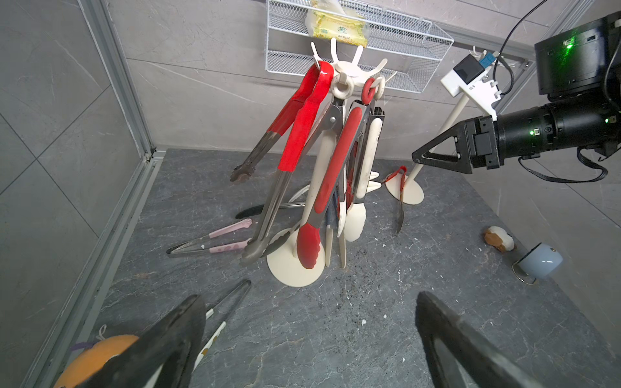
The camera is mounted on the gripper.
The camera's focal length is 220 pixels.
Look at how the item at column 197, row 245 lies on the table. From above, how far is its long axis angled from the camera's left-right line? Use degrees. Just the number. 31
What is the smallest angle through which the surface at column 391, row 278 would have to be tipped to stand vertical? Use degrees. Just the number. 90
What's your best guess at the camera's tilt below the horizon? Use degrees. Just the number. 46
